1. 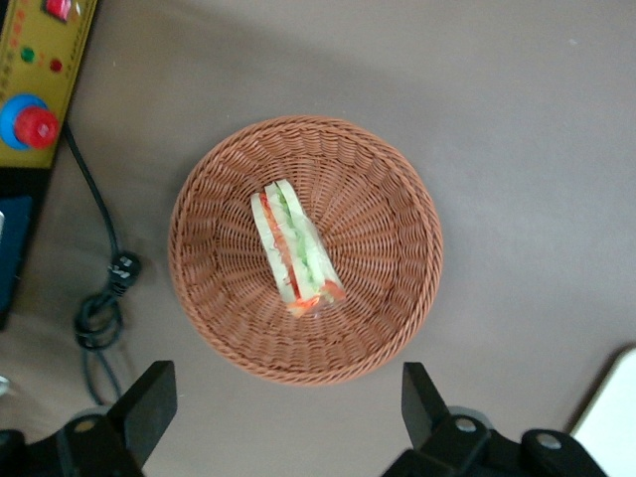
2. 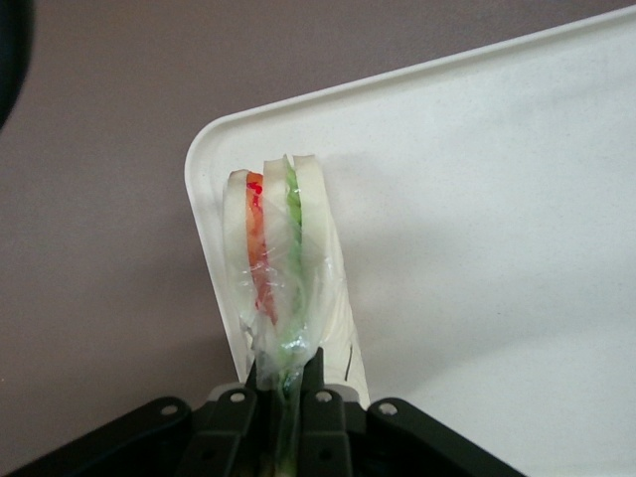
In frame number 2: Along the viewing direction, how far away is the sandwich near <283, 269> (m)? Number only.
0.163
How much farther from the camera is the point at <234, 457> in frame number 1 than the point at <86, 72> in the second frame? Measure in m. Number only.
0.283
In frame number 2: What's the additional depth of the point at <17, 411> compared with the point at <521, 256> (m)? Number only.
0.075
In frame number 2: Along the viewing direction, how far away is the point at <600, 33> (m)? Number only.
0.191
